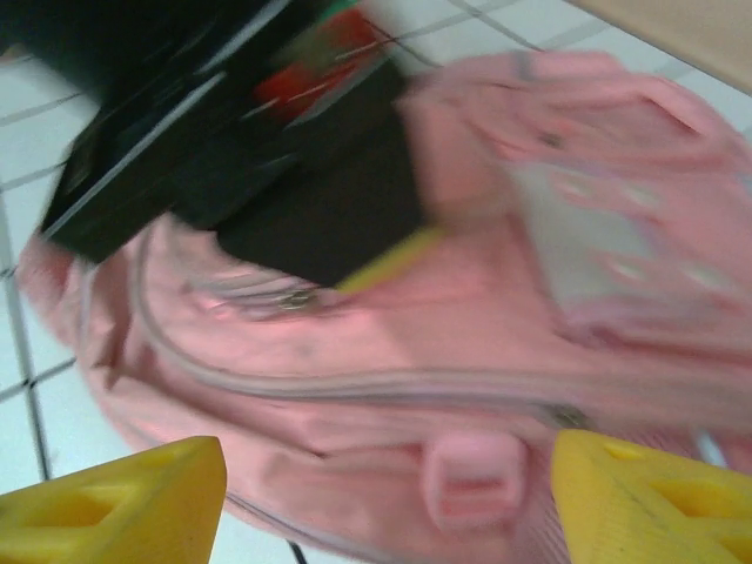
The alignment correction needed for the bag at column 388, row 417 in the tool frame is 0.2 cm right and 4.4 cm down.
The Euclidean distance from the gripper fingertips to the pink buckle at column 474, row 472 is 8.0 cm.
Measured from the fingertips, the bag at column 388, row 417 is 7.5 cm away.
